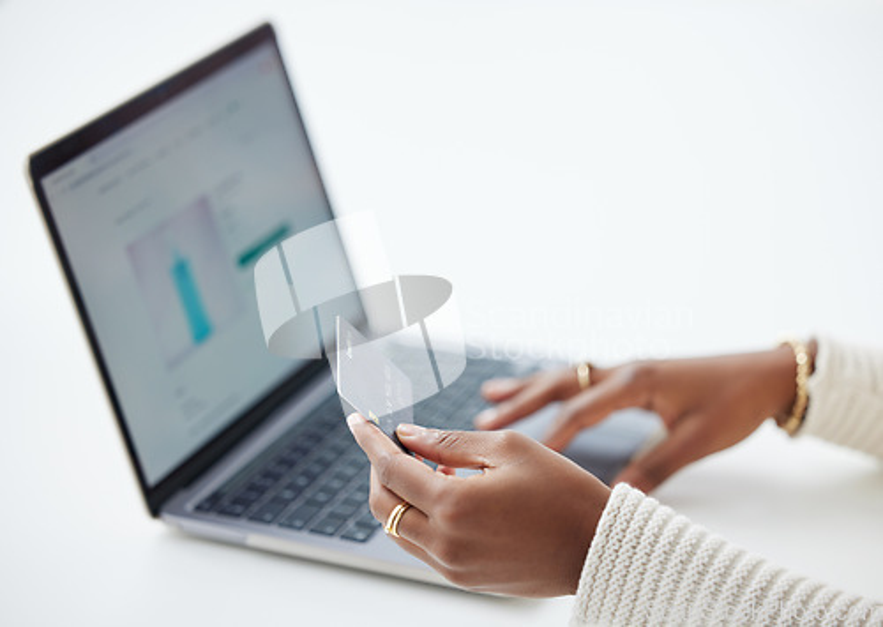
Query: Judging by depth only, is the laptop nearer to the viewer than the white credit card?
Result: no
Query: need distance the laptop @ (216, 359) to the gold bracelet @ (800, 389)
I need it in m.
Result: 0.394
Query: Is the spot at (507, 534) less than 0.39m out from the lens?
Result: no
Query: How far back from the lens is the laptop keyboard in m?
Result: 1.126
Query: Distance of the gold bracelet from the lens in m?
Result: 1.152
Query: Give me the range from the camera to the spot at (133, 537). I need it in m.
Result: 1.140
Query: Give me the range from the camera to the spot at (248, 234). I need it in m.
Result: 1.154
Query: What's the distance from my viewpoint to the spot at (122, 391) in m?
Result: 1.083
